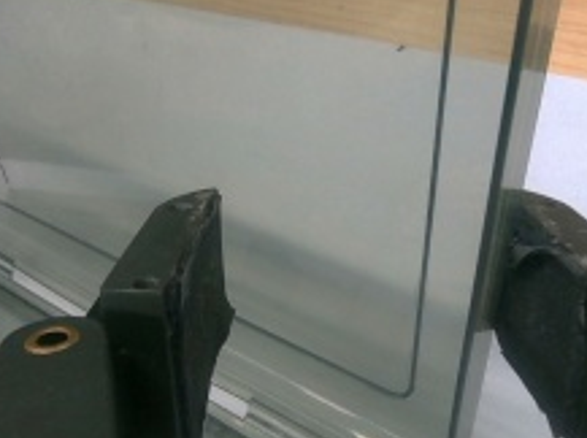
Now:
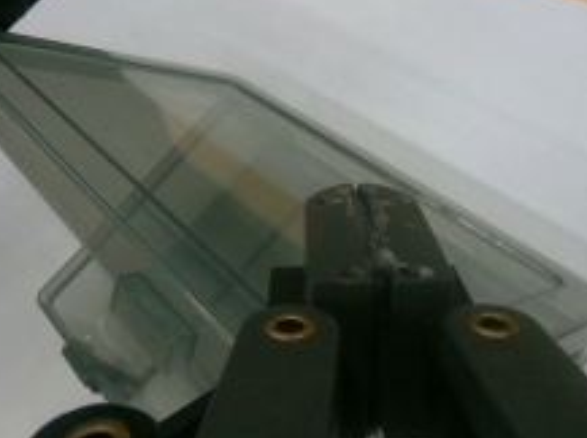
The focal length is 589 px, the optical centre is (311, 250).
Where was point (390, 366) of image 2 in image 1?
moved
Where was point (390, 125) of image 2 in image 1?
hidden
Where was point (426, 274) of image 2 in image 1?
on the gripper
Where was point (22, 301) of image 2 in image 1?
out of view
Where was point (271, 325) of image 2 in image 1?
on the gripper
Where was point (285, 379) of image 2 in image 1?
on the gripper
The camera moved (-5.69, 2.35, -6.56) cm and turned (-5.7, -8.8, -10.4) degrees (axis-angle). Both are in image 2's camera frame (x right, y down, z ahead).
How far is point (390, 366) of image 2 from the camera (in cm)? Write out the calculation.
Same point in image 1: it moved, so can't triangulate
Depth by eye ≈ 8.6 cm
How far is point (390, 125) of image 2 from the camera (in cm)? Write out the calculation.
Same point in image 1: hidden, so can't triangulate
Depth by eye ≈ 29.2 cm
